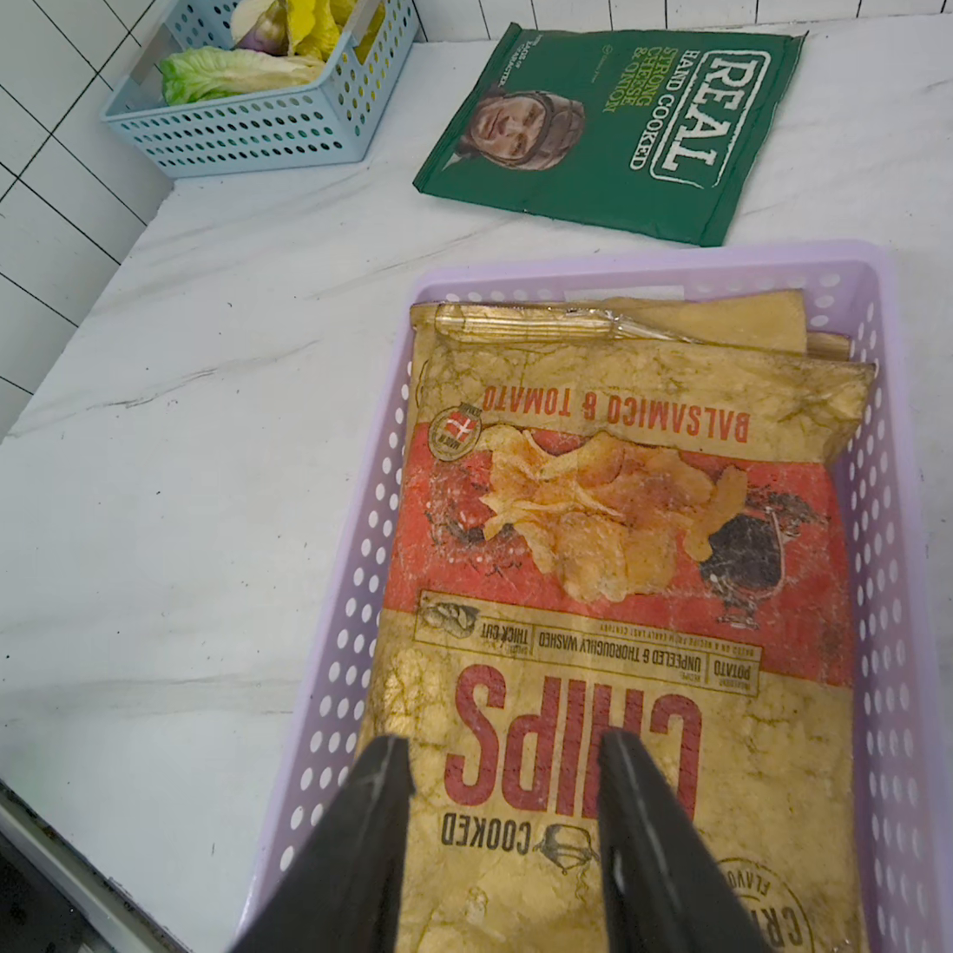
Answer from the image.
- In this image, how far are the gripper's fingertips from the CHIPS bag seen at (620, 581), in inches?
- ~7.2in
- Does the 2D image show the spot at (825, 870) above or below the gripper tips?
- below
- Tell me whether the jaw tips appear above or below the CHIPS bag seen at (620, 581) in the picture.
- below
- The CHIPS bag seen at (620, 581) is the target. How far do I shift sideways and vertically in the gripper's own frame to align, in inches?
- right 2.0in / down 3.6in
